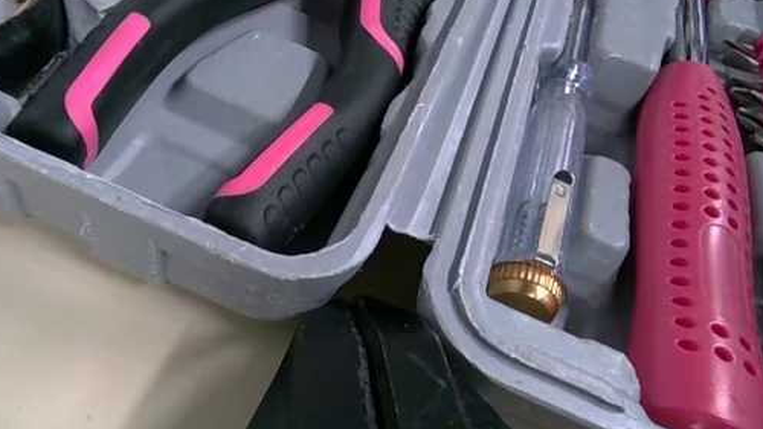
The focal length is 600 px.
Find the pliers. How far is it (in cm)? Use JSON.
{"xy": [325, 106], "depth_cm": 9.8}
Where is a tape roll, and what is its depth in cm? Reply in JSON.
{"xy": [20, 37], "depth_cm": 10.1}
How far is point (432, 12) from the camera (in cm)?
12.6
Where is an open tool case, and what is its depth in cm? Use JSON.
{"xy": [167, 260], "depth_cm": 8.5}
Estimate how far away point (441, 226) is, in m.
0.088
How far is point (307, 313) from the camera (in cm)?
8.5
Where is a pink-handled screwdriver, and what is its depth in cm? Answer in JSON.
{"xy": [705, 243], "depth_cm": 10.1}
